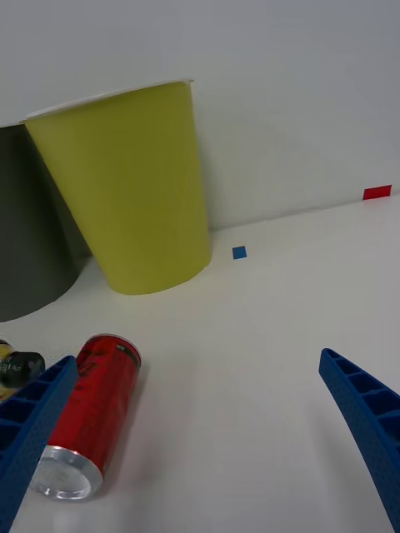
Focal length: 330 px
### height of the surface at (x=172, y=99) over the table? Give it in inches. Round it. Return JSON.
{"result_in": 8}

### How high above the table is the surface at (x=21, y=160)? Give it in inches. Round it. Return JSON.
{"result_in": 7}

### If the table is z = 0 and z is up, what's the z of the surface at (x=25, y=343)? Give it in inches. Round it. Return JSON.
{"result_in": 0}

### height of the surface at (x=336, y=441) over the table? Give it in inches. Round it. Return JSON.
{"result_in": 0}

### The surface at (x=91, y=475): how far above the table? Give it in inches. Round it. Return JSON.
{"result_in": 1}

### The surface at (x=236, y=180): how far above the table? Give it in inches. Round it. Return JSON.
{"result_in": 3}

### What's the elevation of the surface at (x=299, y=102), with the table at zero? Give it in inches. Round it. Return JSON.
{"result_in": 7}

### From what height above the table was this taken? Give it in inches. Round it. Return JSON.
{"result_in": 8}

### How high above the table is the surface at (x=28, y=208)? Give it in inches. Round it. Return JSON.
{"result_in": 5}

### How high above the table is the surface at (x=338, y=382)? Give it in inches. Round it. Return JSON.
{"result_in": 4}

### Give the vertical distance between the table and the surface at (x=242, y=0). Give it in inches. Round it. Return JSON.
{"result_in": 12}

